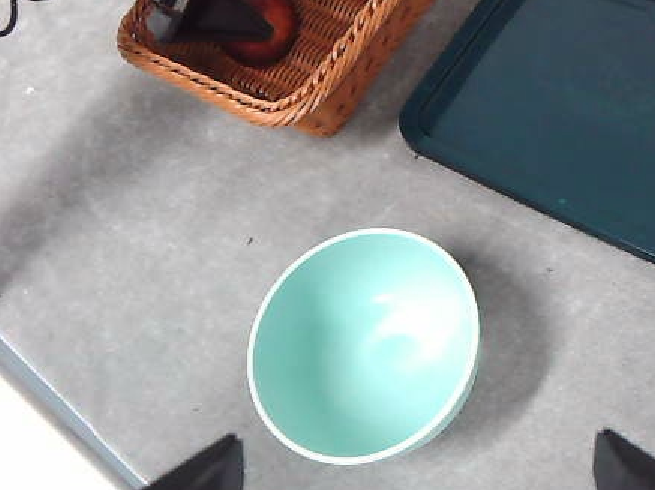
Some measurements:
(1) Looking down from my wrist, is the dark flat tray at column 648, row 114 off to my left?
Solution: No
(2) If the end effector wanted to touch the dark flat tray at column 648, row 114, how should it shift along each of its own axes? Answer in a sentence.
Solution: Move 130 millimetres to the right, 27 millimetres up and 289 millimetres forward.
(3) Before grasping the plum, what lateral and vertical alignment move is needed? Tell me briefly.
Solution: I'd say 104 millimetres to the left and 86 millimetres up.
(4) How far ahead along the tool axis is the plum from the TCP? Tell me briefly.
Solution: Looks like 387 millimetres.
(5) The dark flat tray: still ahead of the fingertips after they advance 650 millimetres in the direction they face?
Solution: No
